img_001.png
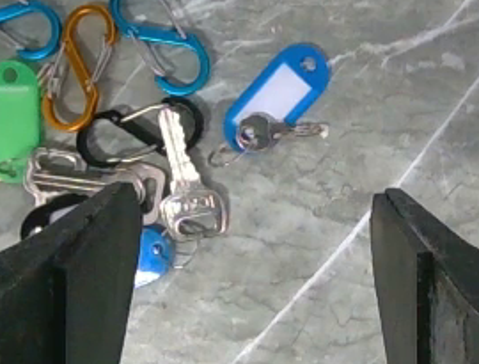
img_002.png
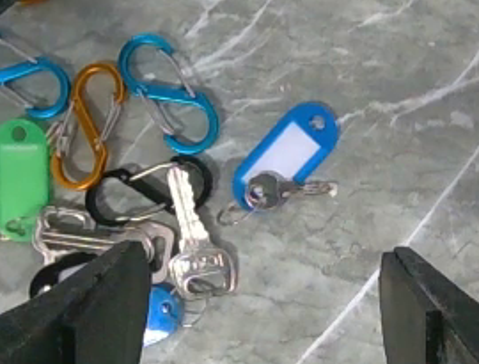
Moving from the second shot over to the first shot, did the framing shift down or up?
Down
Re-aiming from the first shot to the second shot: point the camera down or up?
Up
